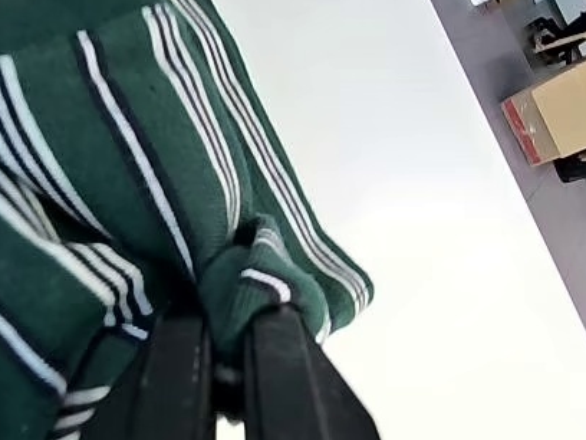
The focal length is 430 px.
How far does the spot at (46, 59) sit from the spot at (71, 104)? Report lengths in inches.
approximately 0.6 inches
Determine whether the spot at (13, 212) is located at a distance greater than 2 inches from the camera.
yes
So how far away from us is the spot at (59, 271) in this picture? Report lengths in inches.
approximately 3.6 inches
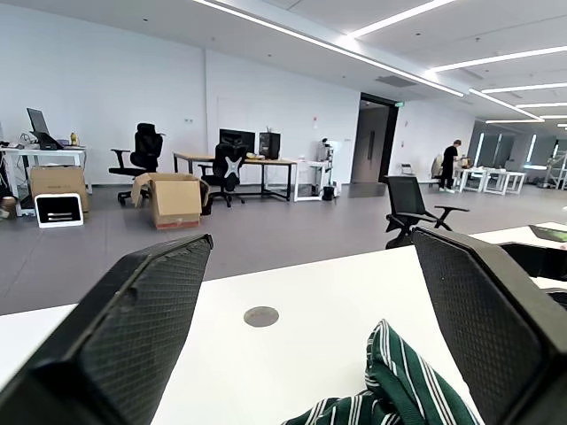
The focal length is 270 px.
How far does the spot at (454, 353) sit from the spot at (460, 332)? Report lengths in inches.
approximately 0.3 inches
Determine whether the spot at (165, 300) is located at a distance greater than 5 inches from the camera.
no
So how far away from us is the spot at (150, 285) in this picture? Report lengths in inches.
approximately 2.6 inches
